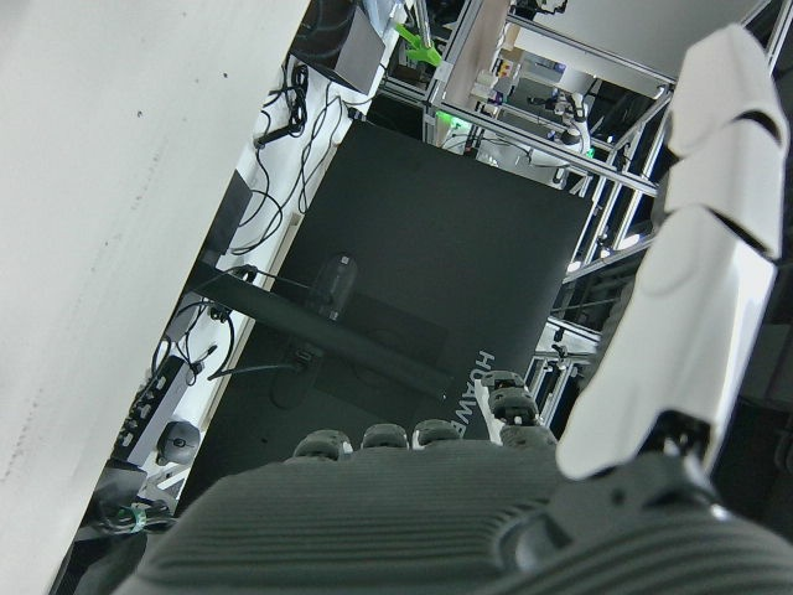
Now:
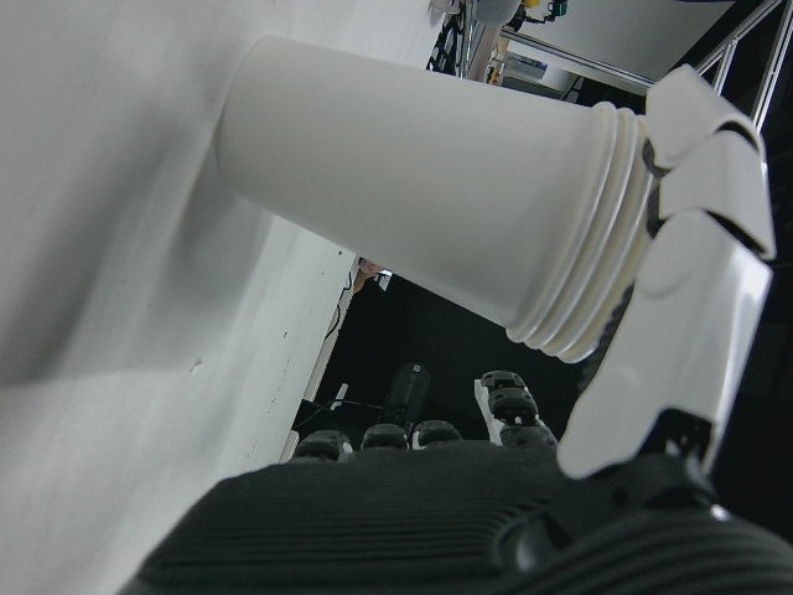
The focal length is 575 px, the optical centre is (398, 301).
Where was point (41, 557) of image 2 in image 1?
out of view
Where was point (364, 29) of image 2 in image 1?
out of view
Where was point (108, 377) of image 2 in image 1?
out of view
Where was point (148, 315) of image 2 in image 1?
out of view
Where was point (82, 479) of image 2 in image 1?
out of view
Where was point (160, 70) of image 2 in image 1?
out of view
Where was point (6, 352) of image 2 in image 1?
out of view
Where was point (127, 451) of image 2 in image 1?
out of view
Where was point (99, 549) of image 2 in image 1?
out of view
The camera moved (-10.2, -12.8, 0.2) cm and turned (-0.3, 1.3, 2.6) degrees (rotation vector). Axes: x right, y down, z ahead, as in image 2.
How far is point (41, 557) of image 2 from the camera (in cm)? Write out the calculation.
Match in image 1: out of view, so can't triangulate
Estimated depth ≈ 15.6 cm
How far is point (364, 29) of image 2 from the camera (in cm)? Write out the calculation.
Match in image 1: out of view, so can't triangulate
Estimated depth ≈ 27.9 cm
